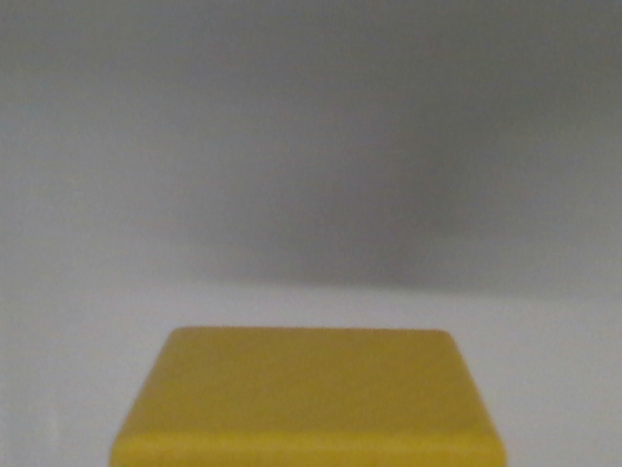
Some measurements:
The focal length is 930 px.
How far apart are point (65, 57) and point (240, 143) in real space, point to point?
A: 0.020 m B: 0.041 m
B
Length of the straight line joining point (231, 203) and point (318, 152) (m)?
0.022 m
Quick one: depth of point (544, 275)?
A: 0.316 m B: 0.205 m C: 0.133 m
B
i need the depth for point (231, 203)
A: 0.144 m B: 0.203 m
B
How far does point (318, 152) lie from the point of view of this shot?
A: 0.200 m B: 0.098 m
A
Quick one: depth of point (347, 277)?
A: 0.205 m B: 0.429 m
A
